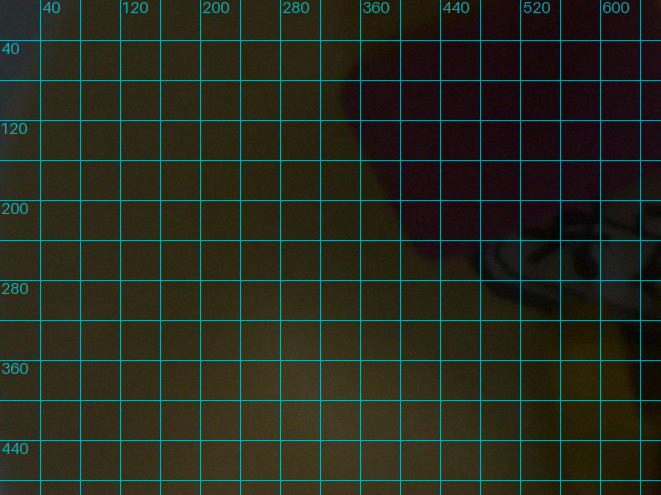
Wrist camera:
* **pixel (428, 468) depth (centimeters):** 14.8
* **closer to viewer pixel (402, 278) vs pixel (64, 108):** pixel (64, 108)
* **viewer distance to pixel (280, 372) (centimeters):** 14.3
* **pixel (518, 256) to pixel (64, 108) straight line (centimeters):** 6.1
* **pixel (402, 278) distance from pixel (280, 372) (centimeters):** 1.8
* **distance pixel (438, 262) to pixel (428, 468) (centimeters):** 2.7
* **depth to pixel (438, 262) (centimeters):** 13.8
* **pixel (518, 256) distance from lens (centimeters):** 13.8
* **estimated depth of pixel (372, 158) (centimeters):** 12.4
